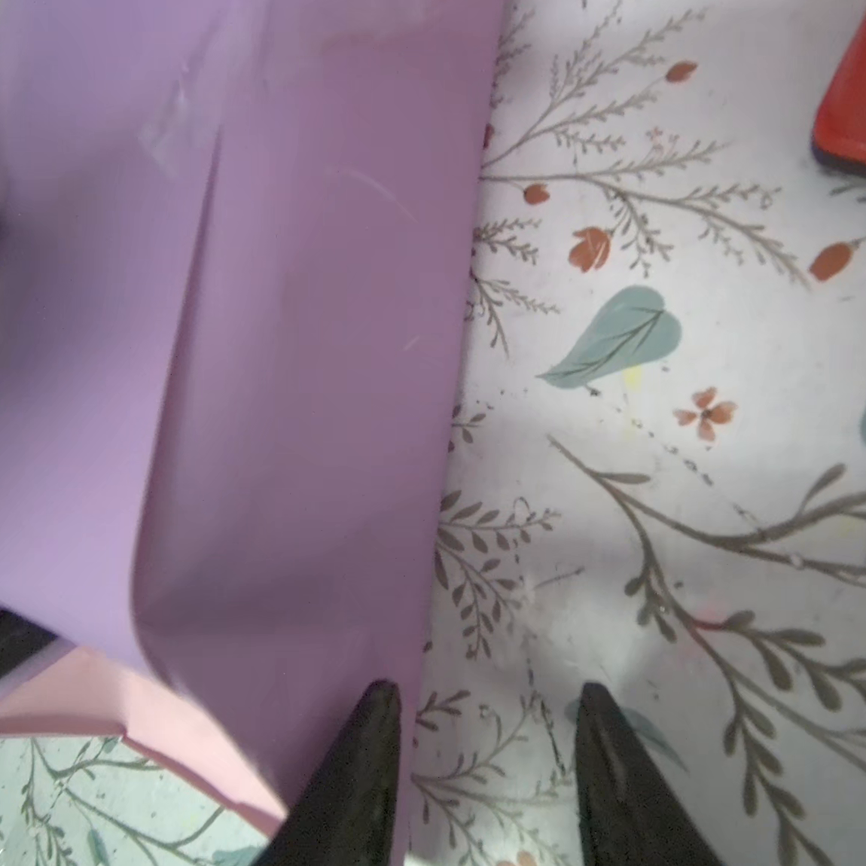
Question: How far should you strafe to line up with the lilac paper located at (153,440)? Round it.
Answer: 5 cm to the left

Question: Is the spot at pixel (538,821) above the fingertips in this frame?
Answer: no

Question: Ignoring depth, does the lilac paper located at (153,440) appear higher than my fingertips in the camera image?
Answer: yes

